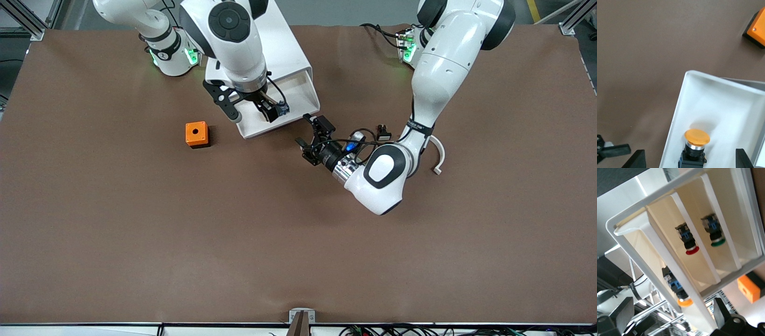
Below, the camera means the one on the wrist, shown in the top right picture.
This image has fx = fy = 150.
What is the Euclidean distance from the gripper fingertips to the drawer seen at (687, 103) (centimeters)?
7.6
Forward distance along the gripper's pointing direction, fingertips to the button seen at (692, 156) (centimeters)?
4.9
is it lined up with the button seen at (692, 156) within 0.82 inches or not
nope
